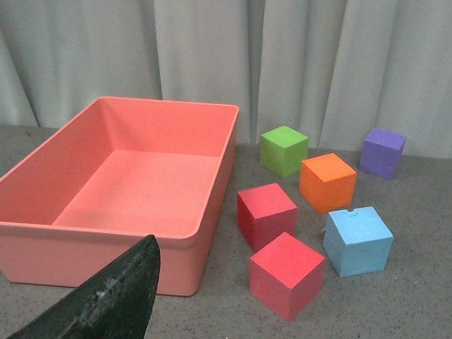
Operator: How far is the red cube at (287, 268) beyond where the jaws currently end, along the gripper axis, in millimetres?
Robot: Looking down the gripper's axis, the fingertips are behind the red cube at (287, 268) by 212 millimetres.
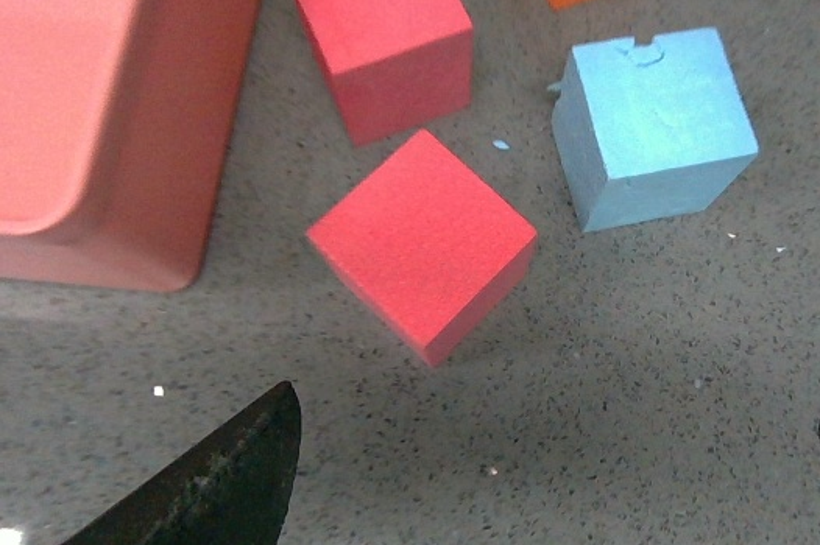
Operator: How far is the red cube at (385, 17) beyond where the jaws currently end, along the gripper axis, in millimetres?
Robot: Looking down the gripper's axis, the fingertips are behind the red cube at (385, 17) by 186 millimetres.
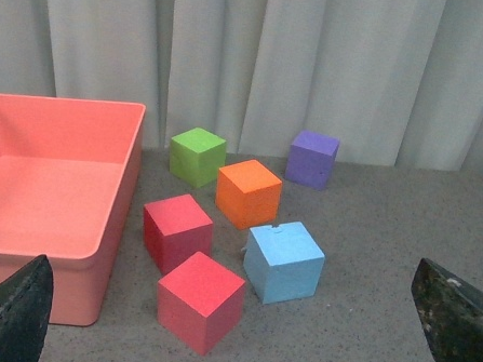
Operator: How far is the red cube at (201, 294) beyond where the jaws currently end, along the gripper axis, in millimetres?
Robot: Looking down the gripper's axis, the fingertips are behind the red cube at (201, 294) by 212 millimetres.
